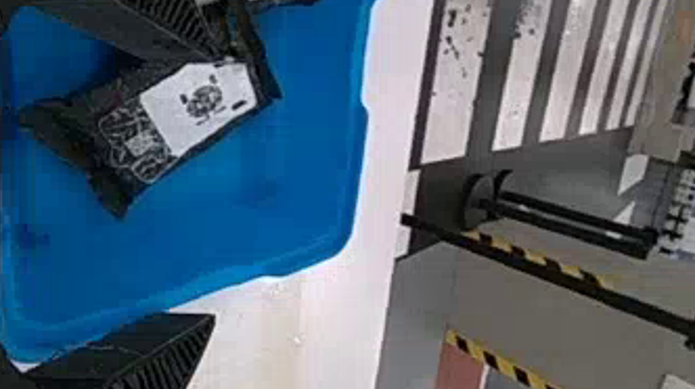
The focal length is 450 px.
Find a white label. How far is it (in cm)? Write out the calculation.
Pixel: (204, 97)
Endpoints: (158, 127), (247, 69)
Span in the image = sqrt((247 - 158)**2 + (127 - 69)**2) = 106 px
Real span ~ 6.7 cm
Distance = focal length * real span / span in the image = 450 * 6.7 / 106 = 28.4 cm
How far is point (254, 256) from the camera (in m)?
0.320
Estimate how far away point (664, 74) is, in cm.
599.0
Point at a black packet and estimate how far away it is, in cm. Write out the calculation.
Pixel: (130, 128)
Endpoints: (72, 163), (264, 60)
Span in the image = sqrt((264 - 72)**2 + (163 - 60)**2) = 218 px
Real span ~ 12.9 cm
Distance = focal length * real span / span in the image = 450 * 12.9 / 218 = 26.6 cm
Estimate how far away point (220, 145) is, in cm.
35.0
